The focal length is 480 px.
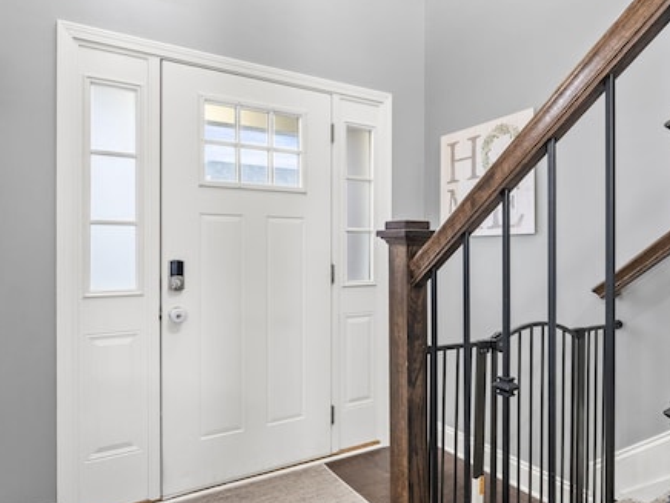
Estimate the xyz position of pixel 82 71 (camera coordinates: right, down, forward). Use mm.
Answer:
(-1129, -801, 2123)

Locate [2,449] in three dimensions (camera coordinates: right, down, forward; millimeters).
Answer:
(-1370, 816, 1929)

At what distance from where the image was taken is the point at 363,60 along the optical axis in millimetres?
2970

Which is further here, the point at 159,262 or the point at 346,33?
the point at 346,33

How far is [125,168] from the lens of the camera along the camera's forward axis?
2239 mm

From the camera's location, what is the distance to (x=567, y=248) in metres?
2.31

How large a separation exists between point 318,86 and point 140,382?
1.86 meters

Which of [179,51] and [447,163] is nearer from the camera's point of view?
[179,51]

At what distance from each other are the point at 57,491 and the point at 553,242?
2.22 meters

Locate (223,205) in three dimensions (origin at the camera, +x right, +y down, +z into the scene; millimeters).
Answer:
(-584, -240, 2493)

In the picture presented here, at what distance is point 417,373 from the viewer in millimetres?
1202

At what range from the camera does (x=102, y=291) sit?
2167 millimetres

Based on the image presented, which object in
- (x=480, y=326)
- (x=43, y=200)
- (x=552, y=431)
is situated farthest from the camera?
(x=480, y=326)

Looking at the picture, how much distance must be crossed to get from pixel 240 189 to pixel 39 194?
3.04 feet

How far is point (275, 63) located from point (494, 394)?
2130 millimetres

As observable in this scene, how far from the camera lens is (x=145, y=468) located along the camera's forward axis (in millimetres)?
2244

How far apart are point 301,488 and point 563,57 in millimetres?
2493

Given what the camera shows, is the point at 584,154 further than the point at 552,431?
Yes

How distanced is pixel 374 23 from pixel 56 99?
189 cm

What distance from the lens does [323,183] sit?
281cm

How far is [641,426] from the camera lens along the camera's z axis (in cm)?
202

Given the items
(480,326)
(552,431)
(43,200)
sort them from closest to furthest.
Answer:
(552,431) < (43,200) < (480,326)

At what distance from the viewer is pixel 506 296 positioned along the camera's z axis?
1.03 meters
